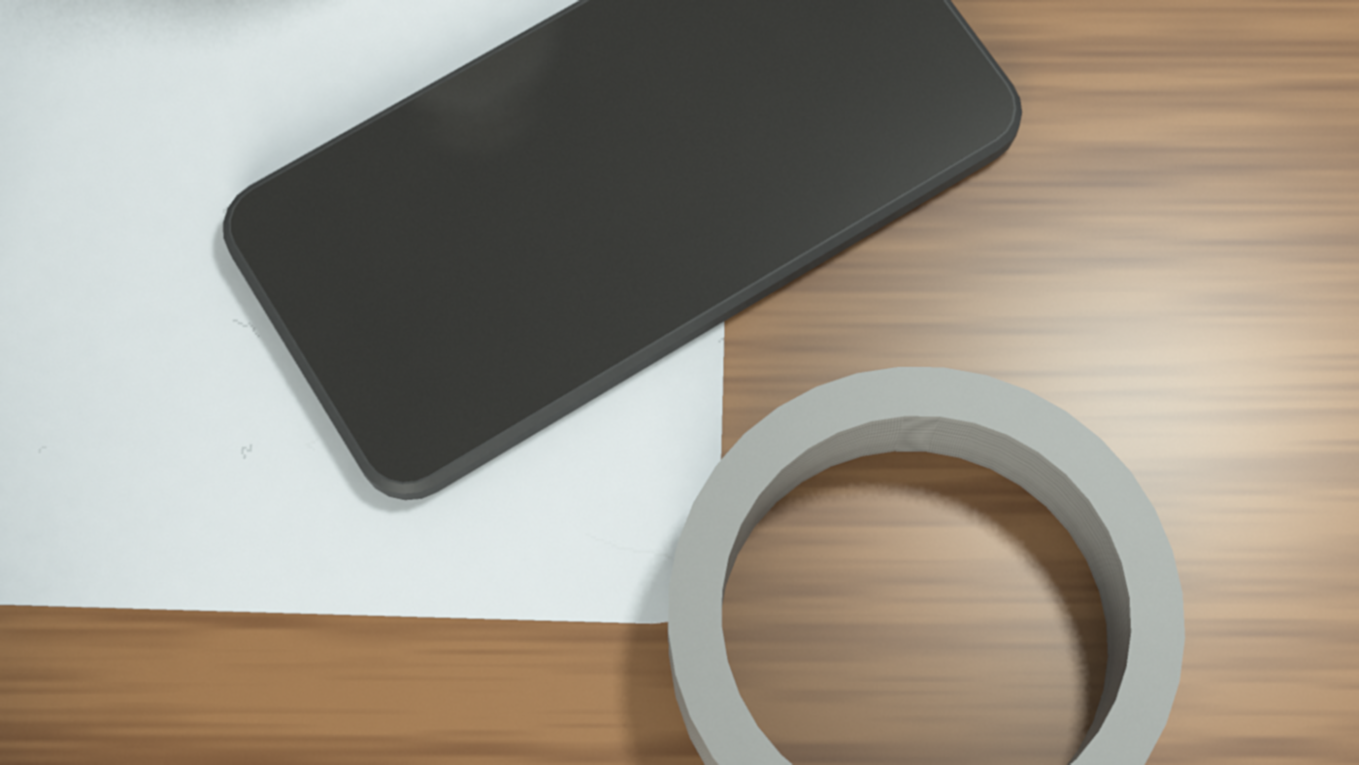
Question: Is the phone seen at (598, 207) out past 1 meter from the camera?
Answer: No.

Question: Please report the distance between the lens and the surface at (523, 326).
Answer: It's 0.452 meters away.

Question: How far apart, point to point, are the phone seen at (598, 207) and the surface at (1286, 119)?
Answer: Looks like 0.147 meters.

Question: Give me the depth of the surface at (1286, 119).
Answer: The depth is 0.476 meters.

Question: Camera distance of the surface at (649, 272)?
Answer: About 0.456 meters from the camera.

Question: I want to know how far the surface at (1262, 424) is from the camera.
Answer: The depth is 0.455 meters.

